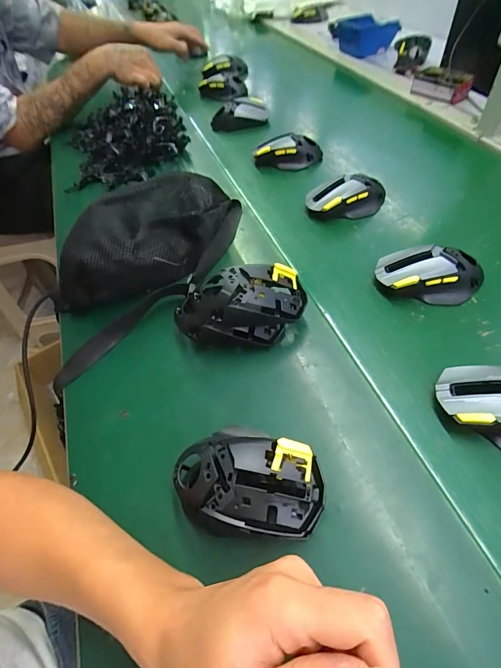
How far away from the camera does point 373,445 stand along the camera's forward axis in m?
0.31

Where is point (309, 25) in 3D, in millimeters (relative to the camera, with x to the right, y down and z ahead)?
(173, -898, 1041)

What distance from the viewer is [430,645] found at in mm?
235

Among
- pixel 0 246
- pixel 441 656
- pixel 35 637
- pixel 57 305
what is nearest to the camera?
pixel 441 656

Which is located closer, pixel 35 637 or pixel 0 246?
pixel 35 637

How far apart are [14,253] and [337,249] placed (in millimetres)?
980

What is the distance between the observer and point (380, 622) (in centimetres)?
14.3

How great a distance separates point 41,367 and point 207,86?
3.099ft

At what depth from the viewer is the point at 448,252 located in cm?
40.0

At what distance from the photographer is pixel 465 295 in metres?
0.40

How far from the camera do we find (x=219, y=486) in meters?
0.26

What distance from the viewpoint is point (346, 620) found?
0.472 feet

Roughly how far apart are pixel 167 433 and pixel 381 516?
20.2 cm

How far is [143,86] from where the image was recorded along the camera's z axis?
0.77 meters

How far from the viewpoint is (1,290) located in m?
1.14

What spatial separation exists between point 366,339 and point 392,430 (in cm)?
11.1

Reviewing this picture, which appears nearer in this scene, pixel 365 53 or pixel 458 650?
pixel 458 650

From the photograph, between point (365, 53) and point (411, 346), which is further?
point (365, 53)

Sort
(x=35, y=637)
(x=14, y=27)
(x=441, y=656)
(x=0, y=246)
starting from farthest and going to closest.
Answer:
(x=0, y=246), (x=14, y=27), (x=35, y=637), (x=441, y=656)

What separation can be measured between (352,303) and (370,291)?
0.03 m

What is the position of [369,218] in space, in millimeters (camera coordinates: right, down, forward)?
(170, -166, 512)

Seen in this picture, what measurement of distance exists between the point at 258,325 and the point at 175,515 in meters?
0.19

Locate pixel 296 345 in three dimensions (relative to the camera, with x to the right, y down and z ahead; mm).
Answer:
(50, 12, 388)
